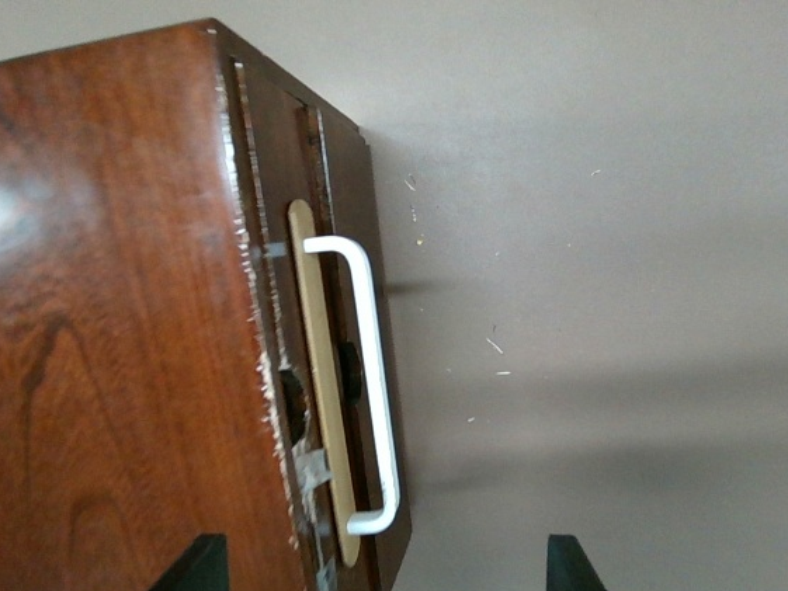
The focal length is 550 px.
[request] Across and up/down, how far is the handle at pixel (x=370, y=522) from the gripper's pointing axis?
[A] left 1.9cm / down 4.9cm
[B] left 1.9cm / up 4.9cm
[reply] [A] left 1.9cm / down 4.9cm
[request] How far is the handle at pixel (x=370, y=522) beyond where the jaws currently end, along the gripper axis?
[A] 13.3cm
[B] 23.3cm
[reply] [A] 13.3cm
